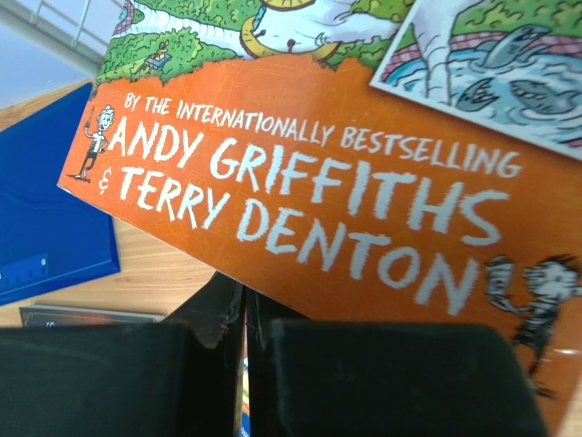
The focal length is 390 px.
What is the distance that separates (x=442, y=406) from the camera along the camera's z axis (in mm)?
32

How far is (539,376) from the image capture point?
7.4 centimetres

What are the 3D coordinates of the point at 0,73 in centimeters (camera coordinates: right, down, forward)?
(-37.1, -18.6, 45.6)

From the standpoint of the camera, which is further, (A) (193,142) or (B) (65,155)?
(B) (65,155)

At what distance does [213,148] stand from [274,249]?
3.4 centimetres

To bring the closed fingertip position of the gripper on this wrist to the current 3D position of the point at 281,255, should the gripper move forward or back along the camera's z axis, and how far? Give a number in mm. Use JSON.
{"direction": "back", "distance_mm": 55}

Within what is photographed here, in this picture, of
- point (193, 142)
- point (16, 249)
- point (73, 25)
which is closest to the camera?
point (193, 142)

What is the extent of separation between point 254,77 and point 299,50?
14mm

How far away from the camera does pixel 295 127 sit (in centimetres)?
9.8

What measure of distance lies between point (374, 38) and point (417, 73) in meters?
0.01

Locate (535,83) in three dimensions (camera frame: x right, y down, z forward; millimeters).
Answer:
(48, -27, 82)

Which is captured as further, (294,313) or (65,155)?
(65,155)

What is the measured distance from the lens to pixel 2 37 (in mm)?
398

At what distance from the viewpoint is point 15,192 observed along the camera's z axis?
19.50 inches

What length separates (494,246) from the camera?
0.08 meters

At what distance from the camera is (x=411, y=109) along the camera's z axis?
3.51 inches

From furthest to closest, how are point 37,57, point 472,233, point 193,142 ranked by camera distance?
point 37,57 → point 193,142 → point 472,233

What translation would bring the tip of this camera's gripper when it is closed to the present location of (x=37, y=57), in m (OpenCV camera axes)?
(-0.287, -0.211, 0.287)

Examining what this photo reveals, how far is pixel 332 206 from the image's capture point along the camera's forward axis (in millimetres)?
92

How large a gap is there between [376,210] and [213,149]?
4.7 centimetres

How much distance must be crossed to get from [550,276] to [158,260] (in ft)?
1.30

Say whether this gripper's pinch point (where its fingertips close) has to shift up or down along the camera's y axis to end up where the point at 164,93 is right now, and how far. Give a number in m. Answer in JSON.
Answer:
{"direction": "up", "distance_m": 0.055}

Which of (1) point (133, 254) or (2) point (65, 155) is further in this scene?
(2) point (65, 155)

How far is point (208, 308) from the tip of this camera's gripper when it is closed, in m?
0.06

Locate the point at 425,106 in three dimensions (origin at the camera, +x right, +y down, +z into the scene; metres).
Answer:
(0.029, -0.024, 0.088)

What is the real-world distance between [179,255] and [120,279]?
0.279 feet

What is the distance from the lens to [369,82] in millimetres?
93
